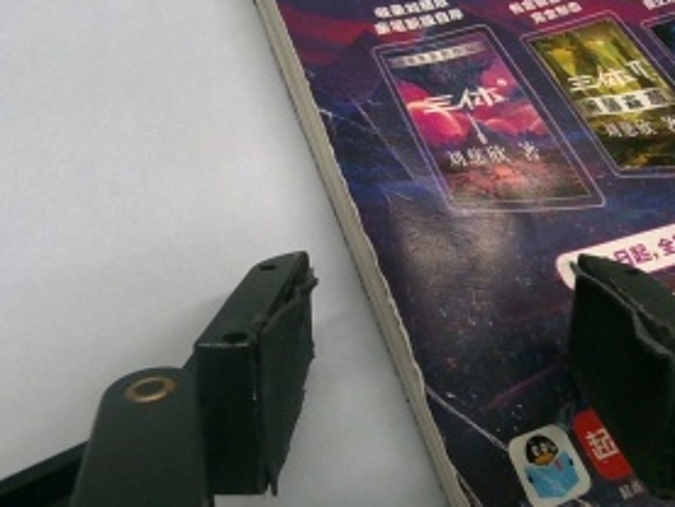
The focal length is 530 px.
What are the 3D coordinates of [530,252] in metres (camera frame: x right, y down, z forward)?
(0.044, 0.000, 0.118)

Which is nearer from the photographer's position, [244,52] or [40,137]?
[40,137]

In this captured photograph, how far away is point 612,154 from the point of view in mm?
136

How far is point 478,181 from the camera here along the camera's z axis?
128mm

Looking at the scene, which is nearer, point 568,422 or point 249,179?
point 568,422

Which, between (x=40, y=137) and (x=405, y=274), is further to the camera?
(x=40, y=137)

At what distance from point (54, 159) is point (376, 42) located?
0.089 m

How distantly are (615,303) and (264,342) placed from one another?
5.2 centimetres

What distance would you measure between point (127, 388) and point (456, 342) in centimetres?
6.2

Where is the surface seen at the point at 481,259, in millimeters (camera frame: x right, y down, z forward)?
(32, 1, 116)

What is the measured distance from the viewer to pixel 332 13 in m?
0.159

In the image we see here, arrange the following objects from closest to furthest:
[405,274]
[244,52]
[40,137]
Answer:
[405,274]
[40,137]
[244,52]

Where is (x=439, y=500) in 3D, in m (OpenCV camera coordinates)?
(0.019, 0.046, 0.096)

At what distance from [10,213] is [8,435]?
49 millimetres

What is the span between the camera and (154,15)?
0.528 ft

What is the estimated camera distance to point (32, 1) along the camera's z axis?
16.0 cm

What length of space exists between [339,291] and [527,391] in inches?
1.78

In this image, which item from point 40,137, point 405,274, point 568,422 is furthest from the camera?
point 40,137

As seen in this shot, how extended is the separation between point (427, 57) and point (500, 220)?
58 mm

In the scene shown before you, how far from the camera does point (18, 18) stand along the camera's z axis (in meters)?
0.155

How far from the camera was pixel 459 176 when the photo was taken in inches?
5.05

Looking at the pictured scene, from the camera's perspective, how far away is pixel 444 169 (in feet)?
0.423

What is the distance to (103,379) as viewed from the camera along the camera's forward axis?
104 mm
